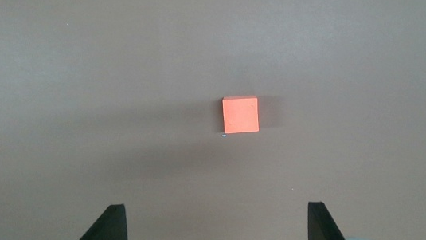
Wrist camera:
teleop check: sideways distance from claw to the orange block near (241, 114)? A rough figure will do.
Right 2cm.

Forward gap along the gripper's pointing direction between gripper tips and the orange block near (241, 114)? A rough figure will do.
39cm.

